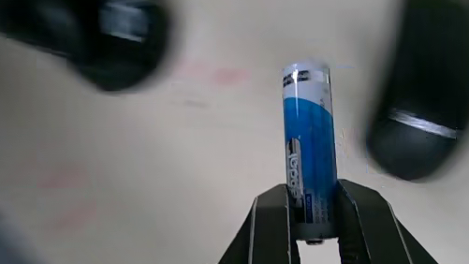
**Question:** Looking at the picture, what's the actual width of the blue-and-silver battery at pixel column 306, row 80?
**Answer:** 1.3cm

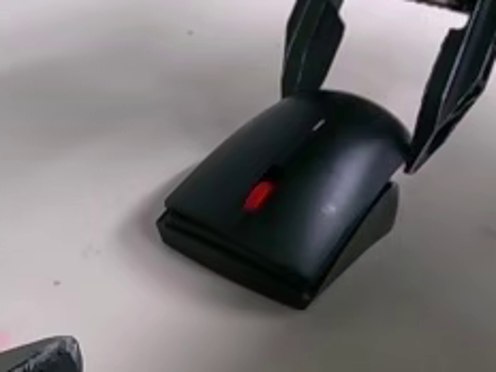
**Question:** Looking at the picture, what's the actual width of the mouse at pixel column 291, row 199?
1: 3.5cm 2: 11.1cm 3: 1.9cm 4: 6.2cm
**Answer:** 4

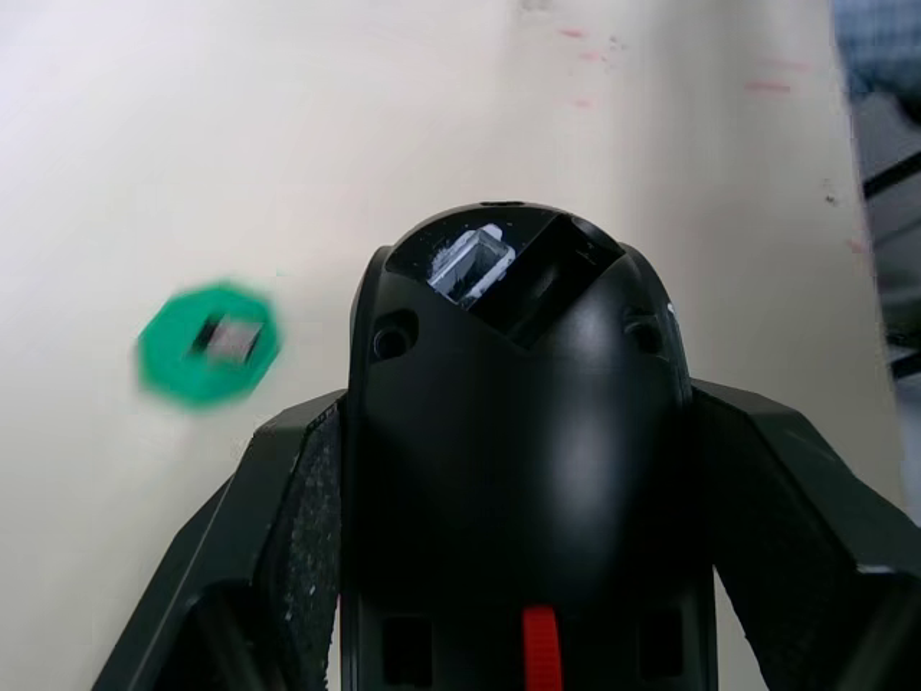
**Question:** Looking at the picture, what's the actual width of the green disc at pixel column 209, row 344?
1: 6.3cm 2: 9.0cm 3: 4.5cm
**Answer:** 3

